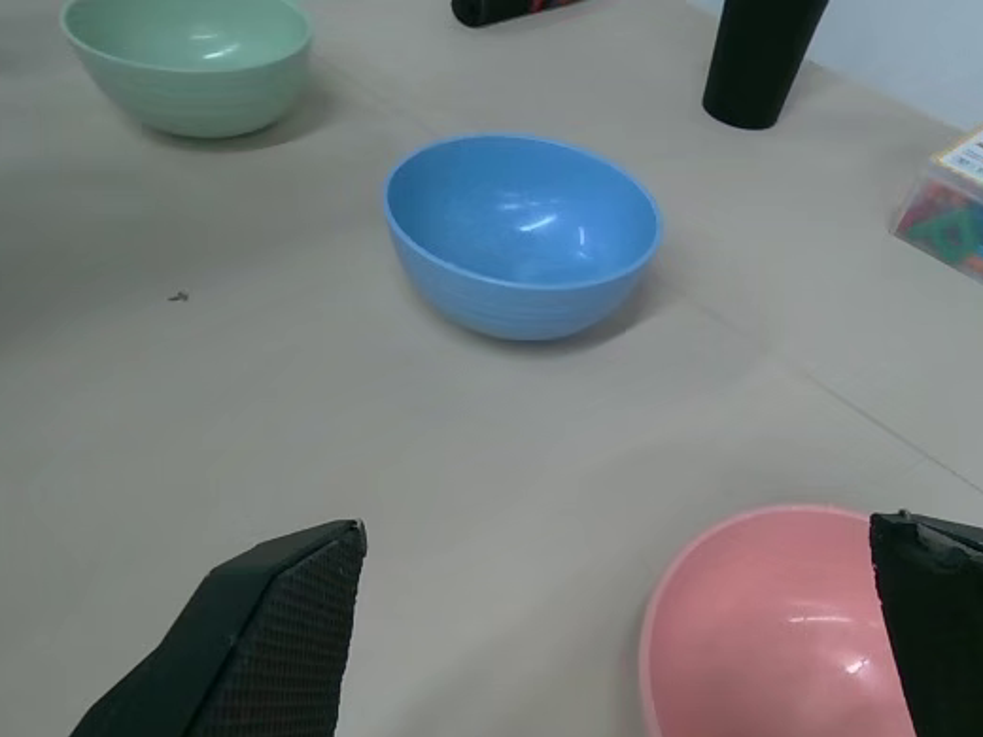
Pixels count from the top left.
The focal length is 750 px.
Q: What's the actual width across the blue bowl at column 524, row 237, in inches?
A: 5.0 inches
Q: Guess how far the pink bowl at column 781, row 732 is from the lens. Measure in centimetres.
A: 25.4 centimetres
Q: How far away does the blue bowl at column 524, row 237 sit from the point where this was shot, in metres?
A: 0.408 metres
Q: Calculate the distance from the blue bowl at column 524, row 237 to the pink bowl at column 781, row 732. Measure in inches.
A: 11.0 inches
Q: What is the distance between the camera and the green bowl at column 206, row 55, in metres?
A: 0.485 metres
